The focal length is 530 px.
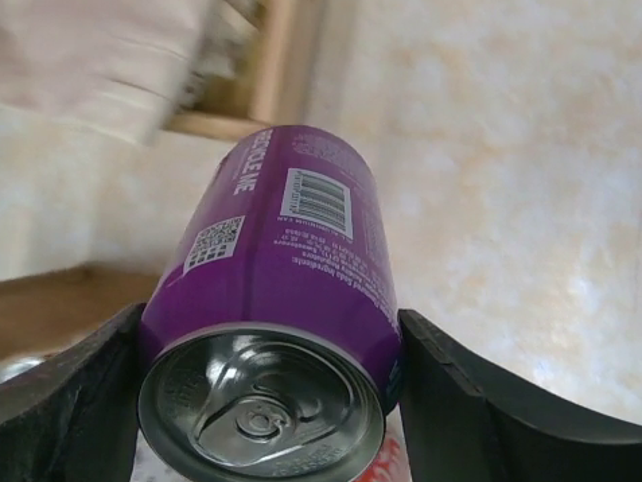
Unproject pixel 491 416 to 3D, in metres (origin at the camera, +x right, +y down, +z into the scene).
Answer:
(0.025, 0.025, 0.078)

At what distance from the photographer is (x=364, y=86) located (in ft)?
1.23

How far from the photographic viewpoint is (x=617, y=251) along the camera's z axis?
34.5cm

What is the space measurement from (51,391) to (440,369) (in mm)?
68

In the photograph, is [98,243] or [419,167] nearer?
[419,167]

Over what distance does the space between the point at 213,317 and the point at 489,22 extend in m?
0.32

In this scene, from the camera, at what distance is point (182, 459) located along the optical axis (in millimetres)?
119

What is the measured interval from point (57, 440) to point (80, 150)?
412 mm

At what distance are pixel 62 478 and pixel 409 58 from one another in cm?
34.5

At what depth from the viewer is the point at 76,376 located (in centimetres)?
8.9

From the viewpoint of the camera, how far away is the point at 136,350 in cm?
11.6

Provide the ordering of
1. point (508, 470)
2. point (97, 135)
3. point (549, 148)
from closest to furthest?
point (508, 470)
point (549, 148)
point (97, 135)

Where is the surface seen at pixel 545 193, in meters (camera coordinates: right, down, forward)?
(0.147, -0.031, 0.352)

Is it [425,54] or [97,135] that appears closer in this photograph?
[425,54]

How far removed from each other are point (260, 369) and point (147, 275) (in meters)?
0.35

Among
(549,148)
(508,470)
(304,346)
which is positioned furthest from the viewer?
(549,148)

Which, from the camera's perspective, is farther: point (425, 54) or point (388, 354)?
point (425, 54)

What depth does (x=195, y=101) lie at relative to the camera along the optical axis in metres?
0.39

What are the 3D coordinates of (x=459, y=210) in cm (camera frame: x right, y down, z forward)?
(9.5, -2.1, 36.7)

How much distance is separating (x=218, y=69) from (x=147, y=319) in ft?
0.95

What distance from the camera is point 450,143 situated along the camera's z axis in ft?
1.20

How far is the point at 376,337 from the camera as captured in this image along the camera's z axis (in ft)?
0.37

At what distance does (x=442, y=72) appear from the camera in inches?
14.25
